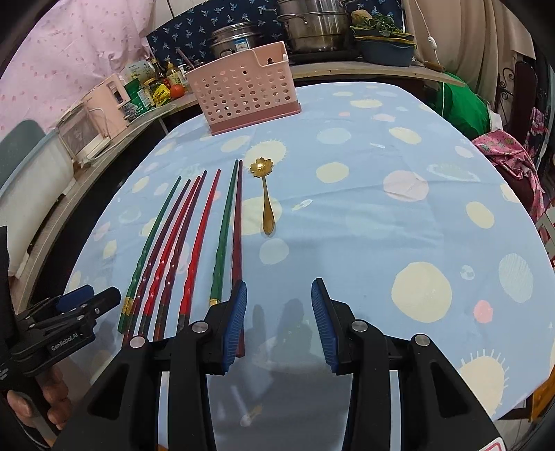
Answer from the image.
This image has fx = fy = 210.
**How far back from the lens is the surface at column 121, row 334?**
about 15.6 cm

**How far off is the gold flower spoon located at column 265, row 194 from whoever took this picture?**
about 22.5 cm

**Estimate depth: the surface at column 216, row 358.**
about 6.5 cm

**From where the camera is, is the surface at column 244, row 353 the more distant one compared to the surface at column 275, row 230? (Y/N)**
N

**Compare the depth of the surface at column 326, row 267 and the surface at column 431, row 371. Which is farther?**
the surface at column 326, row 267

